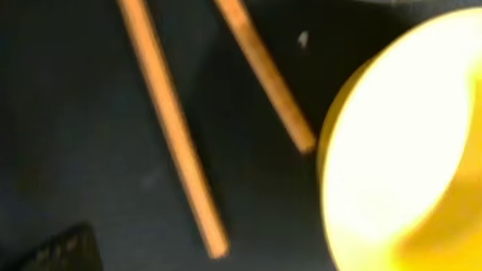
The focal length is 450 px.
**Question:** What's the along-axis gap between the gripper tips and the yellow bowl @ (475, 168)?
A: 21.7 cm
B: 47.7 cm
C: 105.0 cm
D: 9.9 cm
**Answer:** D

**Question:** What's the along-axis gap between the gripper tips and the chopsticks @ (140, 43)?
A: 19.2 cm
B: 8.8 cm
**Answer:** B

**Question:** I'm aiming for the yellow bowl @ (475, 168): left or right from here?
A: right
B: left
**Answer:** A

